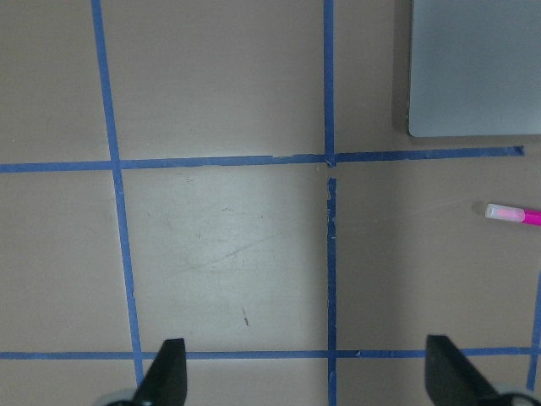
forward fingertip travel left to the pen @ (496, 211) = 0.272m
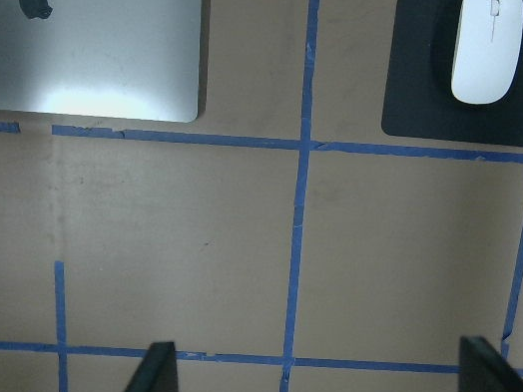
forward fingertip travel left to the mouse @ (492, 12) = 0.280m
